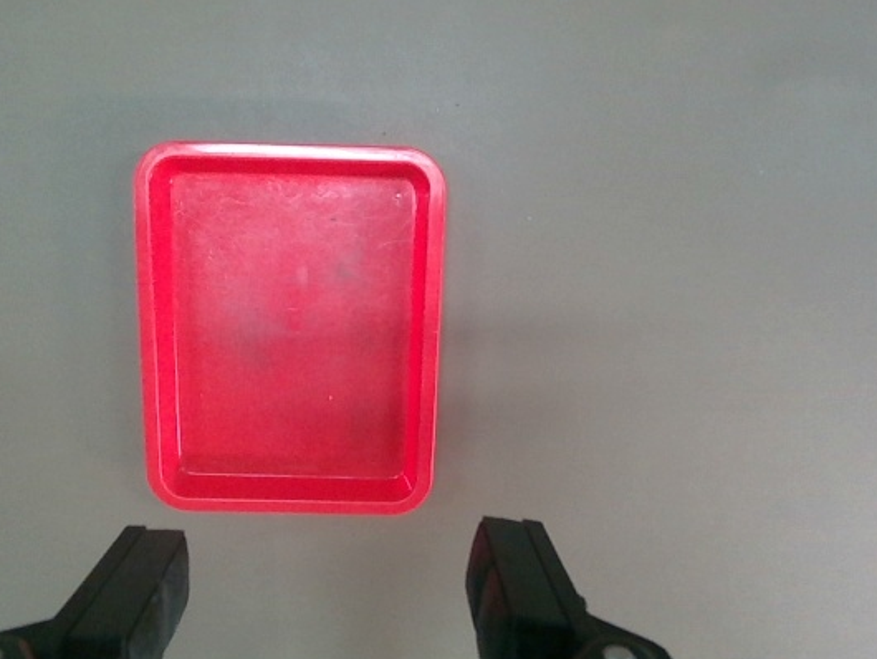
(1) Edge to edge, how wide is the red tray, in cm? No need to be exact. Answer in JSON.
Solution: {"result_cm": 26}
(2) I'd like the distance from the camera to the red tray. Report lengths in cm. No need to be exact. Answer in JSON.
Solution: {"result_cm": 58}
